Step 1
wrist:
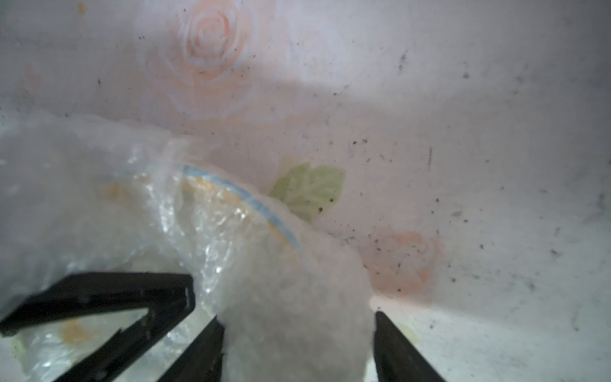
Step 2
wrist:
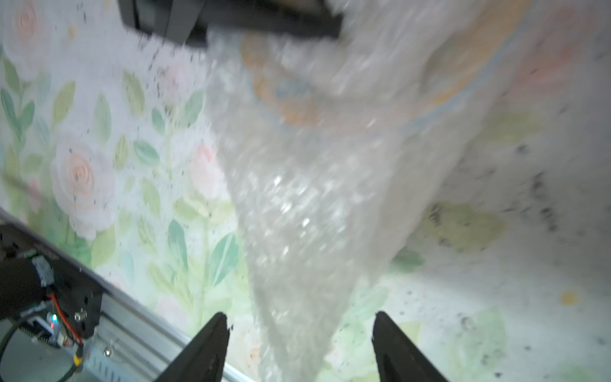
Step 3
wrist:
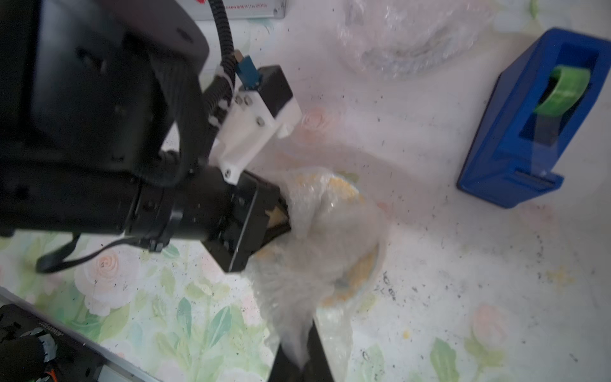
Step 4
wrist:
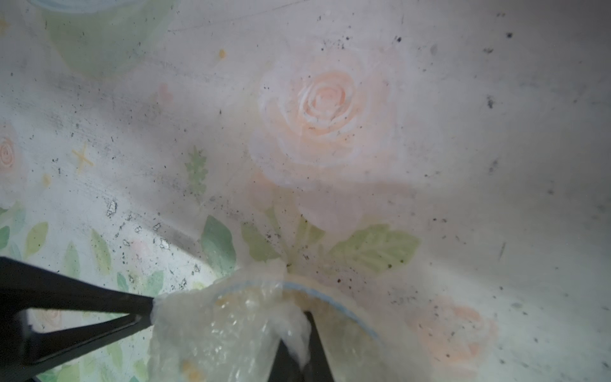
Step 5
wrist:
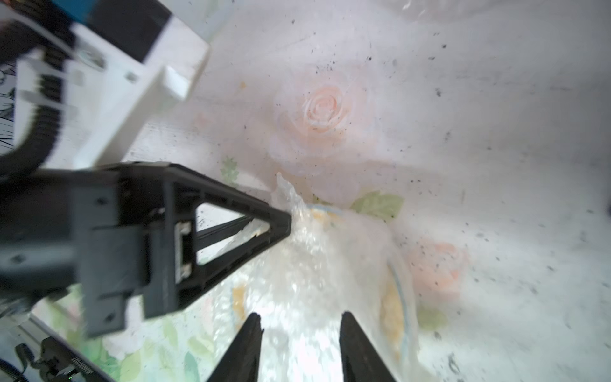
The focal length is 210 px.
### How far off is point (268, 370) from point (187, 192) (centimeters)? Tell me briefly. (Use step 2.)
~16.3 cm

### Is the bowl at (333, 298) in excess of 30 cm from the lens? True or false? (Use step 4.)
false

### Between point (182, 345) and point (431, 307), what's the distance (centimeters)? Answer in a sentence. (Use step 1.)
That's roughly 13.3 cm.

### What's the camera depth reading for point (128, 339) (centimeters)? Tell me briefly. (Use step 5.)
Maybe 29.0 cm.

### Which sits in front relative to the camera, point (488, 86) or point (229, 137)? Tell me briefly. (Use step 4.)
point (488, 86)

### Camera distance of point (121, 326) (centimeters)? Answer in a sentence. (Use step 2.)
It's 24.5 cm away.

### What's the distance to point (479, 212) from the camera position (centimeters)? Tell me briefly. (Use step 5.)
Estimated at 15.0 cm.

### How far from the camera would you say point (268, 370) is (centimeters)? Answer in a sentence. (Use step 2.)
Point (268, 370) sits about 18.8 cm away.

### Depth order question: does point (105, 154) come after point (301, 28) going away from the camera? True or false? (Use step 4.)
true

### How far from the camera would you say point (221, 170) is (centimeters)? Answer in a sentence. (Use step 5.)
I'd say 22.1 cm.

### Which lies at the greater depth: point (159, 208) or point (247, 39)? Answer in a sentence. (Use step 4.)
Point (159, 208) is further.

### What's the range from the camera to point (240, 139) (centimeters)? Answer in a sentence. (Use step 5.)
The camera is 21.1 cm from point (240, 139).

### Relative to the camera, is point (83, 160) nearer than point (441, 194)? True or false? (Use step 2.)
false

